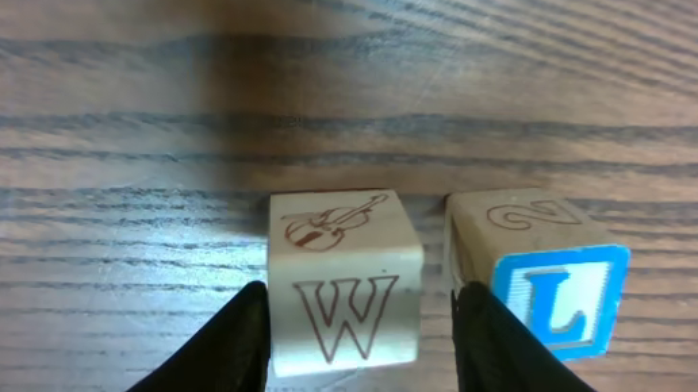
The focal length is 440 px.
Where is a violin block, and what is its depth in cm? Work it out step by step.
Position in the image: (346, 249)
Edge pixels: (268, 285), (419, 279)
Span in the image = sqrt((419 - 268)**2 + (285 - 279)**2) = 151 px
Physical span ~ 2.8 cm
Distance = focal length * physical span / span in the image = 440 * 2.8 / 151 = 8.2 cm
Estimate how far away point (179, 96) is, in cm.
9.6
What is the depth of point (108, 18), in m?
0.09
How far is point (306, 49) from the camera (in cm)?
9.7
